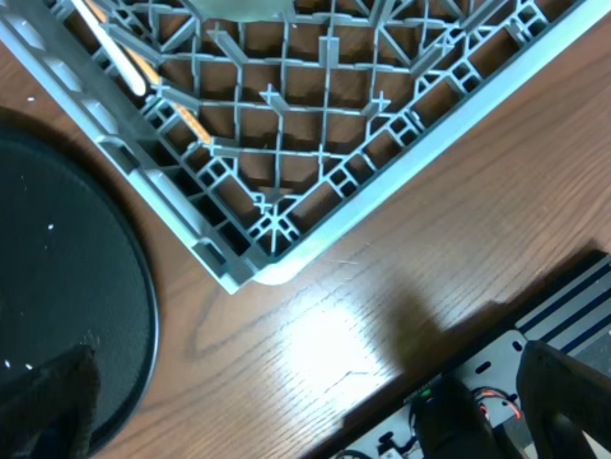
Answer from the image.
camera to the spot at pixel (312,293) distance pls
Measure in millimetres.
394 mm

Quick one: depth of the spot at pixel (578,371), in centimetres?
7.9 cm

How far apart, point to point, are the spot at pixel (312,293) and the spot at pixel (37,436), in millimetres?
325 mm

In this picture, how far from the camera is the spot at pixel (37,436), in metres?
0.075 m

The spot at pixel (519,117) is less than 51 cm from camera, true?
Yes

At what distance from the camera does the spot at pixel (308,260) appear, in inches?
14.1 in

